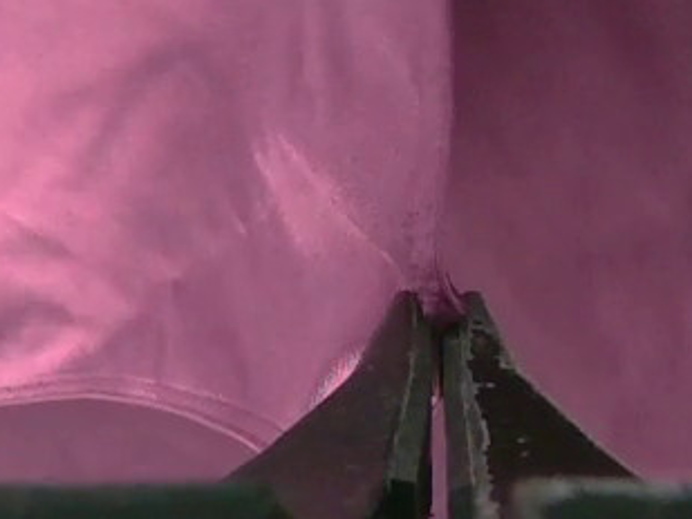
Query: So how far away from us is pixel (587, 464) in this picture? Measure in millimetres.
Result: I'd estimate 82 millimeters.
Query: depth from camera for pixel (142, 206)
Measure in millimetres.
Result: Looks like 292 millimeters.
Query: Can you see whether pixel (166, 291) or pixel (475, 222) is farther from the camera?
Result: Probably pixel (166, 291).
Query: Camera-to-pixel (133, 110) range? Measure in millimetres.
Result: About 276 millimeters.
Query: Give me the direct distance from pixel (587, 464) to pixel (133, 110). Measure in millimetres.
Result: They're about 218 millimeters apart.
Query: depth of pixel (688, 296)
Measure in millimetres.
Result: Approximately 219 millimeters.
